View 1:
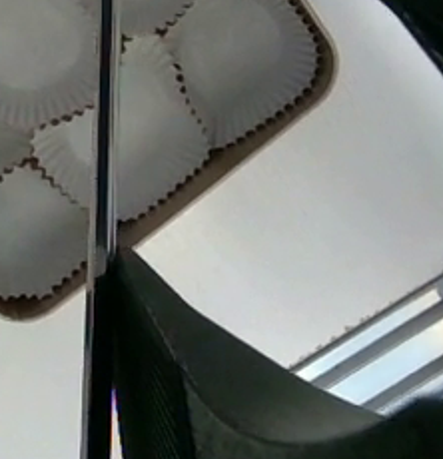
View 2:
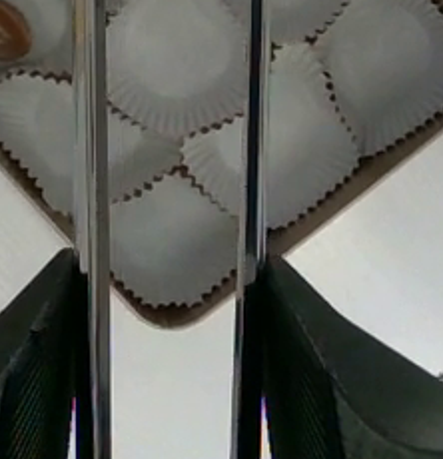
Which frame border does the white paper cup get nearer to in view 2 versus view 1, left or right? right
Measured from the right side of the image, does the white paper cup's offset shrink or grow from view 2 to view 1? grow
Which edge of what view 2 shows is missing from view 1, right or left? left
